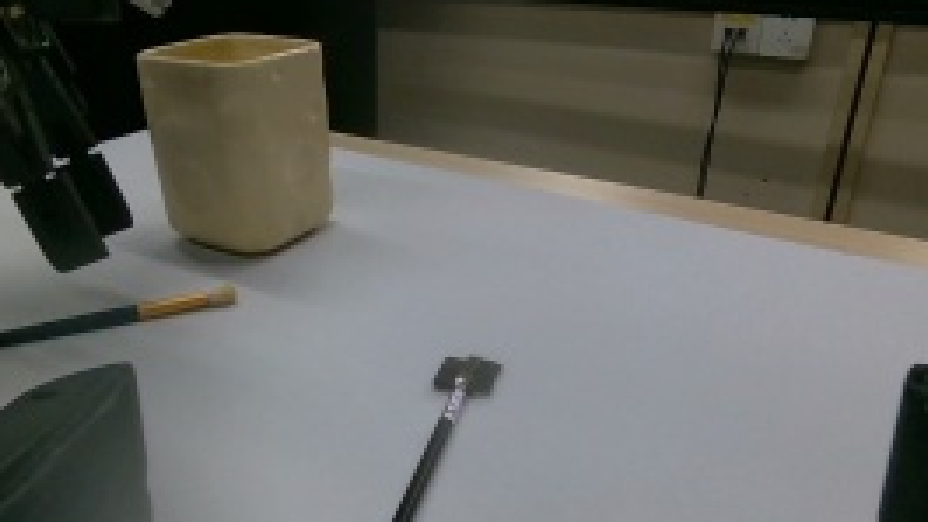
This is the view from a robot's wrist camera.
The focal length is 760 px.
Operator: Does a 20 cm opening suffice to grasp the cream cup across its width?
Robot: Yes.
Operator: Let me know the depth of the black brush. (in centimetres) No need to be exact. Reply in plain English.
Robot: From where the picture was taken, the black brush is about 26 cm away.
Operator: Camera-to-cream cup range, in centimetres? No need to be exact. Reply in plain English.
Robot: The cream cup is at a depth of 40 cm.
